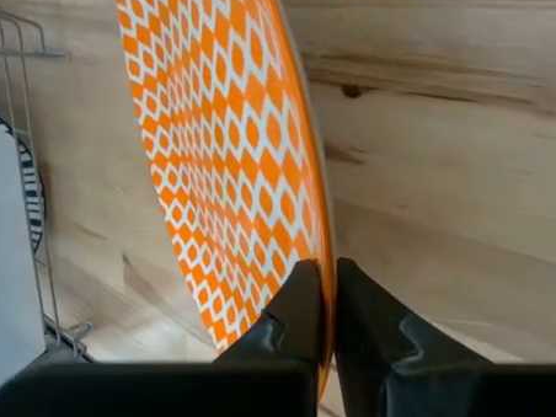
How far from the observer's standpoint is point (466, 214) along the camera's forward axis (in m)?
0.160

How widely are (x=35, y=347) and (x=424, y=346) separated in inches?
12.98

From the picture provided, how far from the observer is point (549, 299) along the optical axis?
0.150 metres

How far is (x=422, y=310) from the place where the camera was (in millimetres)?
181

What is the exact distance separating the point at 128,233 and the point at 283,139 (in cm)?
21.5

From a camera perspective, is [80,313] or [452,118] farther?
[80,313]

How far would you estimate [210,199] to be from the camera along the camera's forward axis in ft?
0.597

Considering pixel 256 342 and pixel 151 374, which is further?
pixel 256 342

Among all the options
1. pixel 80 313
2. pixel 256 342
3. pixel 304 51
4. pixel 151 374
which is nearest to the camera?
pixel 151 374

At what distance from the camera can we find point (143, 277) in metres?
0.308

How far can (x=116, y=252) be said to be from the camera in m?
0.321

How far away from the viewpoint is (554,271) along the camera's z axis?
5.77 inches

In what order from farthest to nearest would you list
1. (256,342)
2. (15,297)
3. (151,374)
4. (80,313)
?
(80,313), (15,297), (256,342), (151,374)

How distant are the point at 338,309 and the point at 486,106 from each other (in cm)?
10.6

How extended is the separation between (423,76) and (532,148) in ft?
0.158

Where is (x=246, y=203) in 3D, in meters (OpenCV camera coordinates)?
(-0.012, -0.002, 0.155)

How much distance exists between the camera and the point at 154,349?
12.81 inches

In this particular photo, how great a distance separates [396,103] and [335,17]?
47mm

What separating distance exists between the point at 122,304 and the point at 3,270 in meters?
0.094

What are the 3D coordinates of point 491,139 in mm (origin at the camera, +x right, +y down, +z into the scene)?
(81, -26, 149)

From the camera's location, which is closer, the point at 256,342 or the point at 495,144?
the point at 256,342

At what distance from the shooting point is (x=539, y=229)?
0.480 feet

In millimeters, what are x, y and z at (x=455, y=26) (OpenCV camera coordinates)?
(66, -68, 147)
